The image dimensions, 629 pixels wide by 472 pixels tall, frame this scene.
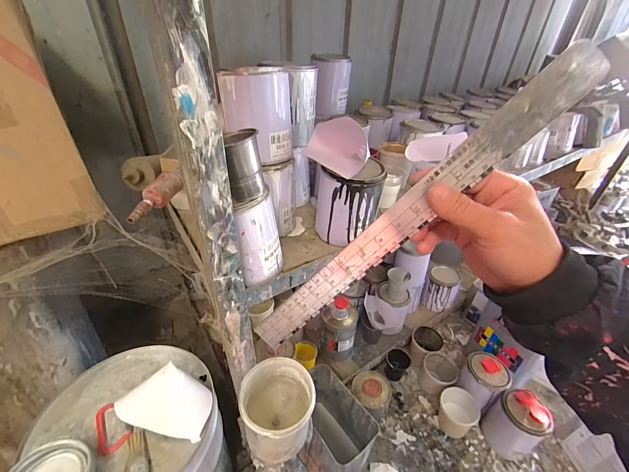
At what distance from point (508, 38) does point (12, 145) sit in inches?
67.25

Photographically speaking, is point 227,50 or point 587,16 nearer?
point 227,50

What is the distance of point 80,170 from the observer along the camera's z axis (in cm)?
43.0

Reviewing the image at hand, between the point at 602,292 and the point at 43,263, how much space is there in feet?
2.026

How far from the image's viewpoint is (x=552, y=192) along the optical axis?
48.47 inches

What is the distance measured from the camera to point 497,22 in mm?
1238

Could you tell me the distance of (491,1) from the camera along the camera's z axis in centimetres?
119.6

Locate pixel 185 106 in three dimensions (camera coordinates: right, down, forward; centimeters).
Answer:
(-11.2, -11.3, 26.3)

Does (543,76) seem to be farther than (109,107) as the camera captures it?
No

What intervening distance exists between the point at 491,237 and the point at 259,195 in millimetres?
272

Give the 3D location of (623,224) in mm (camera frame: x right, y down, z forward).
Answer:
(1316, -48, 1286)

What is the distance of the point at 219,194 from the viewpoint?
324 mm

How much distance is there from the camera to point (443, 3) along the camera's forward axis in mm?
1056

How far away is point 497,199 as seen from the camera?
0.746 feet

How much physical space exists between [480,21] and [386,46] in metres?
0.548

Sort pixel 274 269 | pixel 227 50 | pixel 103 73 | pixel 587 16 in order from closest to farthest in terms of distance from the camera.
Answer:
pixel 274 269 < pixel 103 73 < pixel 227 50 < pixel 587 16

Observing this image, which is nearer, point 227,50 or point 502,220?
point 502,220

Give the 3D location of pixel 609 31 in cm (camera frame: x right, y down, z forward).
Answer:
(156.1, -108.1, 159.3)

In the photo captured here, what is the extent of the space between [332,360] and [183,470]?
503mm

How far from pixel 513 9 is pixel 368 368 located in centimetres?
153.2

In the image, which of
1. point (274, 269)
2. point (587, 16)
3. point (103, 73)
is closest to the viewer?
point (274, 269)

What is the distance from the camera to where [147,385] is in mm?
450

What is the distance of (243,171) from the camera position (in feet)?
1.209
